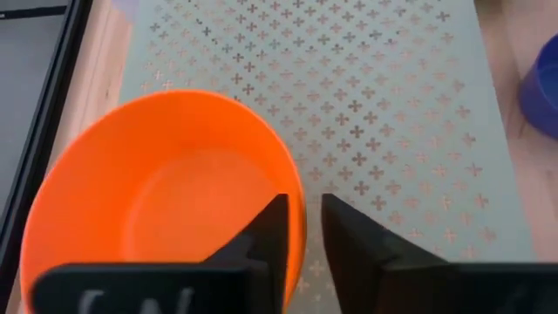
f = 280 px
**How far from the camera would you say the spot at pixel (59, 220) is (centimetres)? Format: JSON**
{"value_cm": 11.7}

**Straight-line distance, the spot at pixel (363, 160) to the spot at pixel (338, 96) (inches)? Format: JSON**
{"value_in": 1.6}

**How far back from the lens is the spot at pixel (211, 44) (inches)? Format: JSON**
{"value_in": 7.5}

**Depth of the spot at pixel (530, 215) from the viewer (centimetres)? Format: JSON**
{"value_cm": 26.3}

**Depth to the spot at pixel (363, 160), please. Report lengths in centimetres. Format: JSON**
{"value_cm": 15.1}

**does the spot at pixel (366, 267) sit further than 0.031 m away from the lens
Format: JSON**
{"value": true}

